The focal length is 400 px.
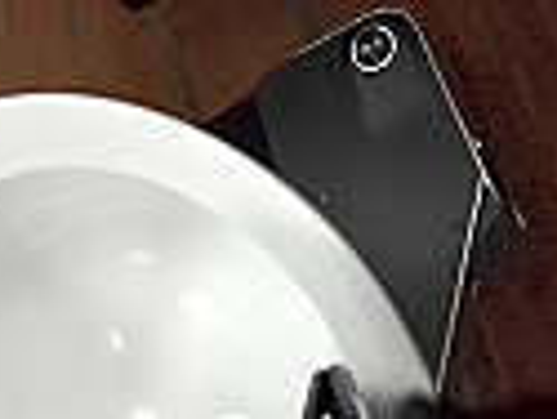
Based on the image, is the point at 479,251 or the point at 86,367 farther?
the point at 479,251

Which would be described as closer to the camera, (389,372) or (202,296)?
(389,372)

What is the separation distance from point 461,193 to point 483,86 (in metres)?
0.36

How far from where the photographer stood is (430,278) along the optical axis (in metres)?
0.40

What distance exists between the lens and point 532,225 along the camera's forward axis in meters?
0.63

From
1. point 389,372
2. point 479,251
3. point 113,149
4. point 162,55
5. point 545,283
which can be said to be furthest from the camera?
point 162,55

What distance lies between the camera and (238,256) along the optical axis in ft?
0.55

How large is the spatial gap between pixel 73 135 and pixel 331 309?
0.11 m

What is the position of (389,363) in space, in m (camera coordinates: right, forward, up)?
(0.033, 0.117, -0.045)

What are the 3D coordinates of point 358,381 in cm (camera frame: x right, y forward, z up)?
(2.3, 11.6, -5.0)

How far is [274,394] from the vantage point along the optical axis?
161 mm

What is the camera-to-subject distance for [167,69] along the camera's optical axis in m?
0.98

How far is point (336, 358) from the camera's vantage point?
0.13 metres

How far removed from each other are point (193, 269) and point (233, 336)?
0.108 ft

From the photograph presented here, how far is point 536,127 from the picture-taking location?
62.3cm

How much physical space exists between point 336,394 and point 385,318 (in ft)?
0.10

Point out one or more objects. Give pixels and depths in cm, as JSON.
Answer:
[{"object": "white bowl", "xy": [118, 278], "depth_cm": 18.0}]

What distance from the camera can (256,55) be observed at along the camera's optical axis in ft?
2.84
